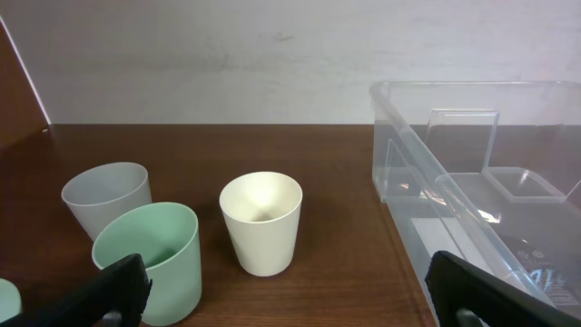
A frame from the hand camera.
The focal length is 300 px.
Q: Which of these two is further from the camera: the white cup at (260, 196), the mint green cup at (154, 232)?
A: The white cup.
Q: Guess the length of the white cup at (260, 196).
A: 0.101 m.
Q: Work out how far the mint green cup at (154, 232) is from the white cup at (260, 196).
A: 0.107 m.
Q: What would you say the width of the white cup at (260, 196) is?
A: 0.066 m.
